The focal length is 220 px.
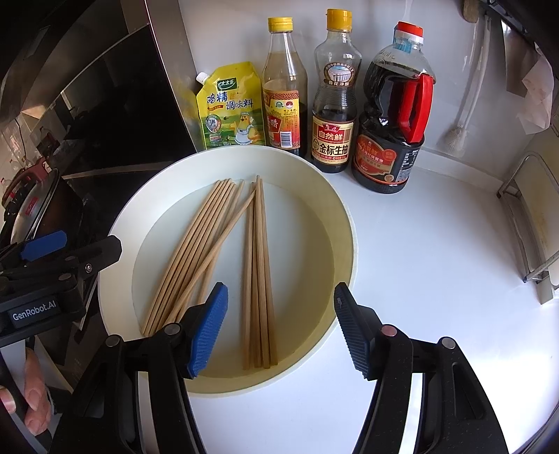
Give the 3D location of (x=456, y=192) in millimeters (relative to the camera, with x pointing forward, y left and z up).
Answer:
(304, -337, 87)

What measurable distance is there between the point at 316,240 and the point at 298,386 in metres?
0.166

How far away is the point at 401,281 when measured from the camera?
0.773 ft

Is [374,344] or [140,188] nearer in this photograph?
[374,344]

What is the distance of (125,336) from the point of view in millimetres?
164

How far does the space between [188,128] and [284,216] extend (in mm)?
240

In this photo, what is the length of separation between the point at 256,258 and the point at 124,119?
15.14 inches

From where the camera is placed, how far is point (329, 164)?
1.051 ft

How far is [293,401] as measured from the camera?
0.580ft

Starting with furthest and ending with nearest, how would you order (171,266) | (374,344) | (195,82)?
(195,82), (171,266), (374,344)

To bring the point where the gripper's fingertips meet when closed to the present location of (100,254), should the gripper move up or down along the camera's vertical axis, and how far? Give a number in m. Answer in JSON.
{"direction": "up", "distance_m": 0.027}

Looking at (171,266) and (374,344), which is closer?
(374,344)

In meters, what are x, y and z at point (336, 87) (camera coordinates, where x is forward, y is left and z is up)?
(0.214, -0.070, 0.188)

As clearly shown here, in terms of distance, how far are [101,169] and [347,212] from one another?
2.153ft

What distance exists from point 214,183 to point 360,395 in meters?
0.340

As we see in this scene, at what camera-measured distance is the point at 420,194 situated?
0.305m

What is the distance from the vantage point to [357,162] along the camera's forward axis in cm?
30.2

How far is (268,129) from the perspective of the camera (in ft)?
1.035

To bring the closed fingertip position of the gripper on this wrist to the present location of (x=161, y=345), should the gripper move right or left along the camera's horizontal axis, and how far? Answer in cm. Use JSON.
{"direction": "left", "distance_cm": 4.5}

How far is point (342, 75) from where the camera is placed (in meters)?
0.194

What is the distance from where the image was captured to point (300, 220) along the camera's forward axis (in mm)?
263

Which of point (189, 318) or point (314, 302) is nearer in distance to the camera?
point (189, 318)

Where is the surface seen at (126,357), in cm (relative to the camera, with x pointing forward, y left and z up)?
(5.8, 6.0, -4.6)

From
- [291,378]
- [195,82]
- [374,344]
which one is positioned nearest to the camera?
[374,344]

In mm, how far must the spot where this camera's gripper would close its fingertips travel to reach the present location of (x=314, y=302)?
93

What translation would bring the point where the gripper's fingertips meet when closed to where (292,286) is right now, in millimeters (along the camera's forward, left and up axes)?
(93, -12, -14)

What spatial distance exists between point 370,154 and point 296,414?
1.095 ft
